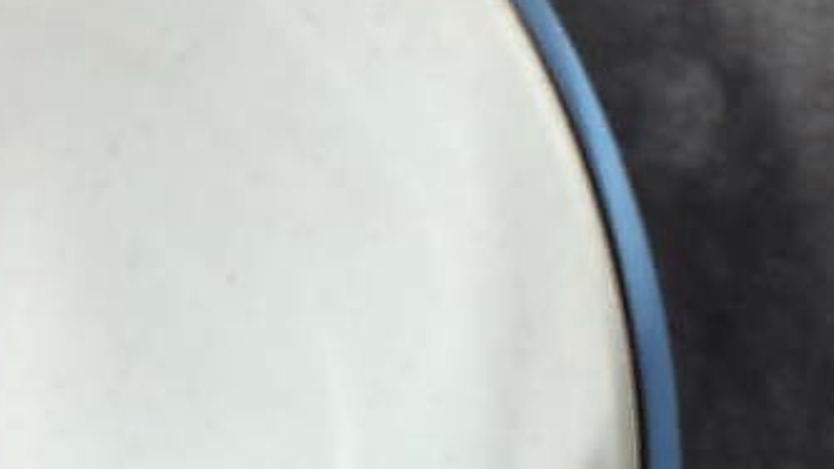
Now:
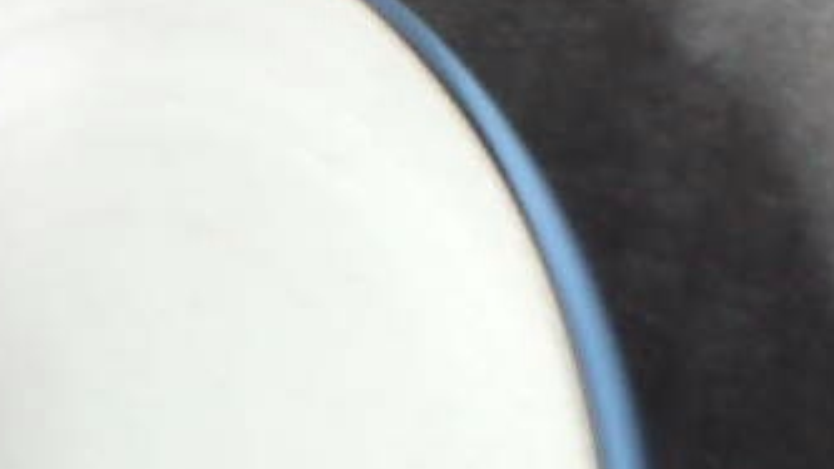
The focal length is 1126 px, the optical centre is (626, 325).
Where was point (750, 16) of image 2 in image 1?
out of view
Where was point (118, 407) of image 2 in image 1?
out of view
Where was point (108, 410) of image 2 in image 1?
out of view
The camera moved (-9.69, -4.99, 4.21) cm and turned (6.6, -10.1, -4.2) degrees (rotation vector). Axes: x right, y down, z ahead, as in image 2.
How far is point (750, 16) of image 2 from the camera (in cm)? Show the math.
Match in image 1: out of view, so can't triangulate
Depth: about 16.1 cm
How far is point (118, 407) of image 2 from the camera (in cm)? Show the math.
Match in image 1: out of view, so can't triangulate
Depth: about 16.8 cm
